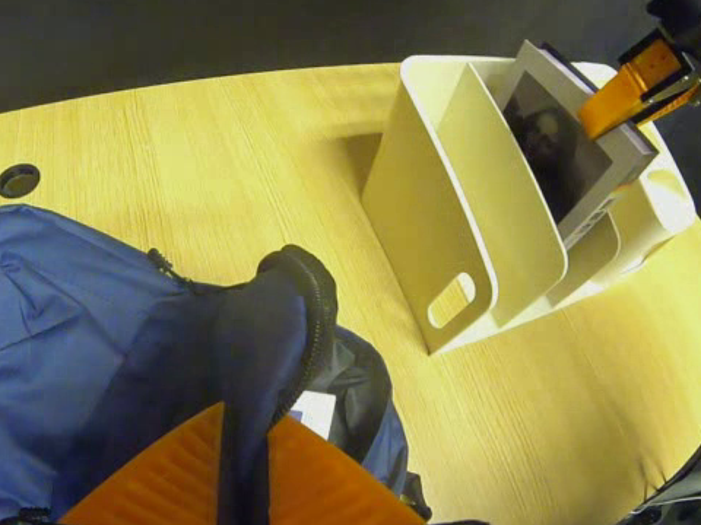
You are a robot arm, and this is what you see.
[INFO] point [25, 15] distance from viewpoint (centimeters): 34.9
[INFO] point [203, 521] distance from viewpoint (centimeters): 8.6
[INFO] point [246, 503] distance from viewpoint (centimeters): 9.8
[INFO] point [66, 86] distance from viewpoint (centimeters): 48.4
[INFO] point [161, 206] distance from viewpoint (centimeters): 48.1
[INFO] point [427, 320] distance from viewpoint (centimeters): 46.8
